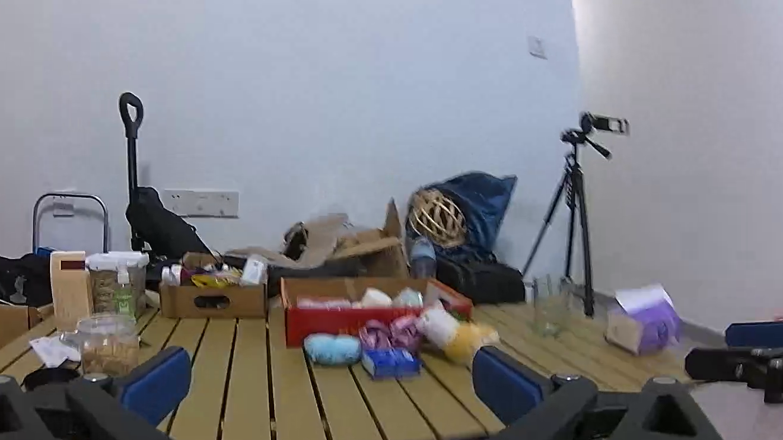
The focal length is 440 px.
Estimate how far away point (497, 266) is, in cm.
125.8
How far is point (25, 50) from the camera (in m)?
1.220
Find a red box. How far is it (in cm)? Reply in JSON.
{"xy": [302, 323], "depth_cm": 70.8}
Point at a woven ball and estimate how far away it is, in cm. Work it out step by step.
Position in the image: (438, 219)
Opposite edges: (411, 202), (466, 234)
Size in the image = √((466 − 411)² + (234 − 202)²) = 64 px
Actual size ≈ 20.6 cm
Distance from the camera = focal length × actual size ÷ size in the image = 440 × 20.6 ÷ 64 = 141.6 cm
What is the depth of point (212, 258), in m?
1.136
